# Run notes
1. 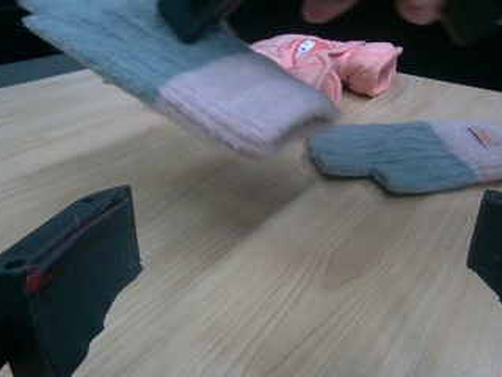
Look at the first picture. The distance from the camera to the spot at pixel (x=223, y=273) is 17.2 cm.
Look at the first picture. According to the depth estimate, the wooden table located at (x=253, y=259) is 17.9 cm from the camera.
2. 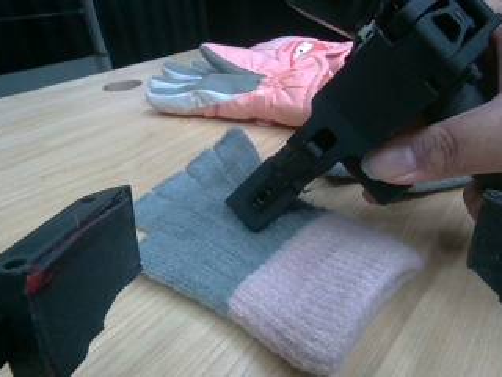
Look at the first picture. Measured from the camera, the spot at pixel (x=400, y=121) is 31.9 cm away.
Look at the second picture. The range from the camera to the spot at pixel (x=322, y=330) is 12.8 cm.
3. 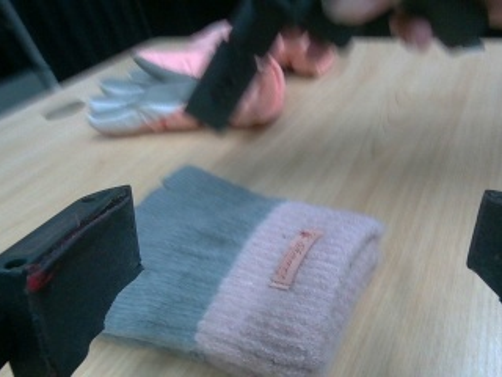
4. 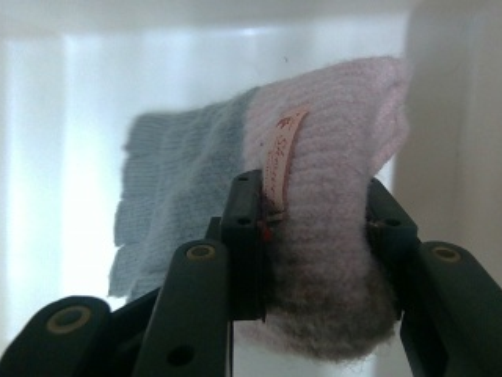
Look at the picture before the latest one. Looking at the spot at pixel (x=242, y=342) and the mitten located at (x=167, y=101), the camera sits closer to the spot at pixel (x=242, y=342).
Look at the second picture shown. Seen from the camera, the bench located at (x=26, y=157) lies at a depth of 30.0 cm.
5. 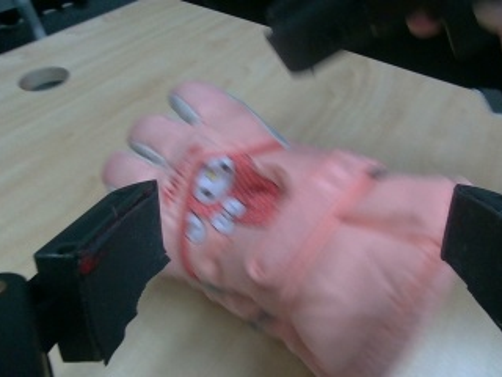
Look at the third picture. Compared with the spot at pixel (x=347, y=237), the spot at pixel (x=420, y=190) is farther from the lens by 4.5 cm.
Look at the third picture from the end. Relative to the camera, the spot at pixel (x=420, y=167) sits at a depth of 22.2 cm.
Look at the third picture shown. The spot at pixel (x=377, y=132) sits 26.3 cm from the camera.
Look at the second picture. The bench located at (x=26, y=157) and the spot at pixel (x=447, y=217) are 33.0 cm apart.
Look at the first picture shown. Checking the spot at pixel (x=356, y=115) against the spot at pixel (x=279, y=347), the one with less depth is the spot at pixel (x=279, y=347).
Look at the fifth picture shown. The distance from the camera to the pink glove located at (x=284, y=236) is 14.2 cm.
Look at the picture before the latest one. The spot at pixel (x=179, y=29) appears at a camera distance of 19.3 cm.
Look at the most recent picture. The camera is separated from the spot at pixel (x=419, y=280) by 12.4 cm.
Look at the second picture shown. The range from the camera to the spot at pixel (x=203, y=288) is 15.8 cm.
